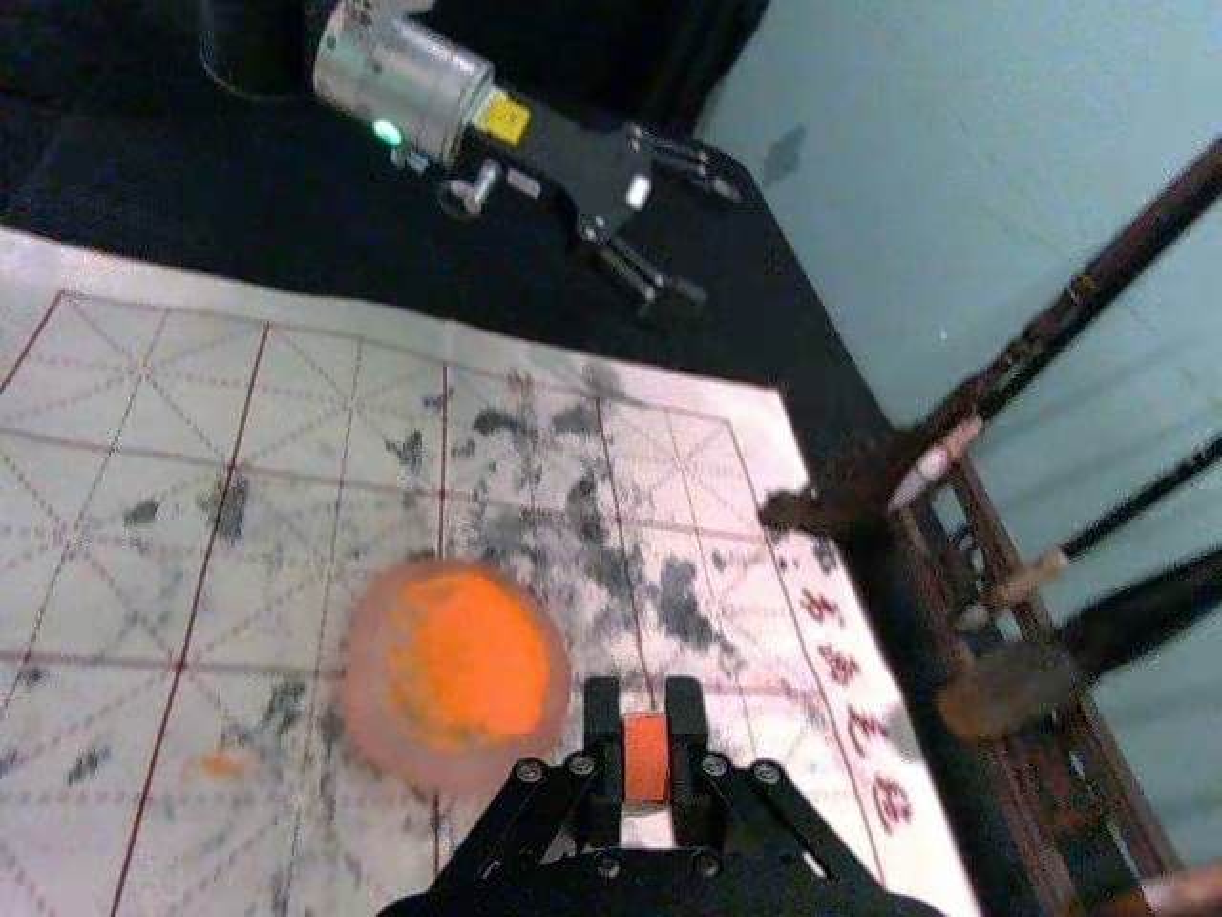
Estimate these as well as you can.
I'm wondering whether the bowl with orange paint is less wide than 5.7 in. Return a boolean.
true
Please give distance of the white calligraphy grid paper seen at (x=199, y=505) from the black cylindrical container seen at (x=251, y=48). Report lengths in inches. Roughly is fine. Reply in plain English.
I'd say 9 in.
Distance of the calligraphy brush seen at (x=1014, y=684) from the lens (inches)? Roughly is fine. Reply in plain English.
Approximately 12 in.
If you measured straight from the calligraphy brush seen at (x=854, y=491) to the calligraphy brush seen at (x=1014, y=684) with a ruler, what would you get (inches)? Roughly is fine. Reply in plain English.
Approximately 6 in.
